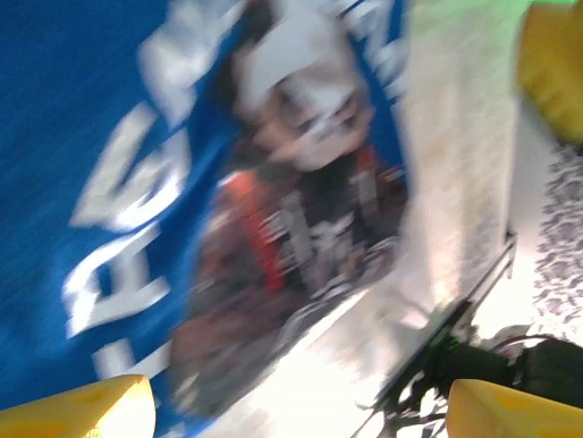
larger camera distance the surface at x=300, y=268 or the surface at x=436, y=175:
The surface at x=436, y=175.
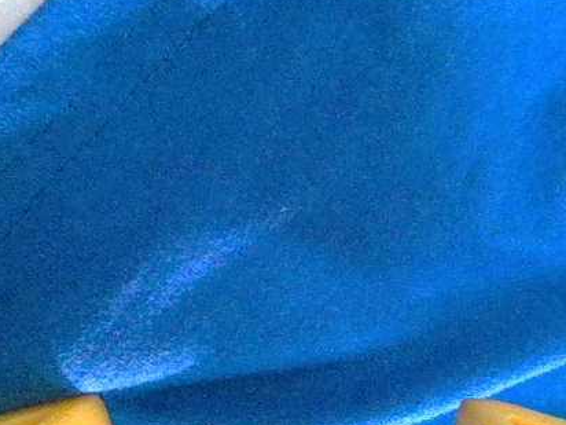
larger camera distance the surface at x=445, y=68 or the surface at x=51, y=197:
The surface at x=445, y=68.
